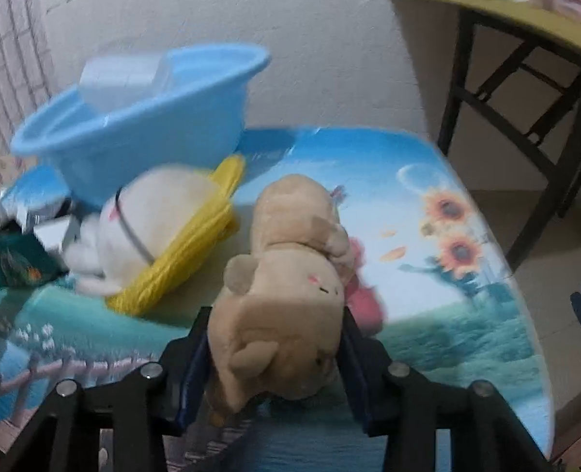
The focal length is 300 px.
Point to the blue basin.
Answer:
(143, 122)

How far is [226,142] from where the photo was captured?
9.28 inches

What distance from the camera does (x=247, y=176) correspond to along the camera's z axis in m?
0.254

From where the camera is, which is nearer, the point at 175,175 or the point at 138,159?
the point at 175,175

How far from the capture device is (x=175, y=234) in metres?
0.129

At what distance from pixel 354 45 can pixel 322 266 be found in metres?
0.711

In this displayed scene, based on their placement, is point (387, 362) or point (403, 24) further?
point (403, 24)

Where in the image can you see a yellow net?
(183, 254)

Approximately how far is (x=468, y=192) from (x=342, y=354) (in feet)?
3.684

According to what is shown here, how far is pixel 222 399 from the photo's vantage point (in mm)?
92

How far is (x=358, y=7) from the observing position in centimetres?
53.8

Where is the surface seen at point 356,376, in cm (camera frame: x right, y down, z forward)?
(2.0, 4.1, 7.9)

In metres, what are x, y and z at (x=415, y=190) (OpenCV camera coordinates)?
(0.106, -0.039, 0.235)

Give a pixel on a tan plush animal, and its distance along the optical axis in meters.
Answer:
[288, 281], 0.098 meters

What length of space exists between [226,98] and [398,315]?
0.187 meters

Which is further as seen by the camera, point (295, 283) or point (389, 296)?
point (389, 296)

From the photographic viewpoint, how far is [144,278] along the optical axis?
120 millimetres

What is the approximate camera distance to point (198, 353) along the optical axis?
86mm

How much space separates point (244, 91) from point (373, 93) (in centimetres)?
60.1

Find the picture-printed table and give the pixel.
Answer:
[447,321]

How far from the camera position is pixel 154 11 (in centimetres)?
50.1

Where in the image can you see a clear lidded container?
(123,81)
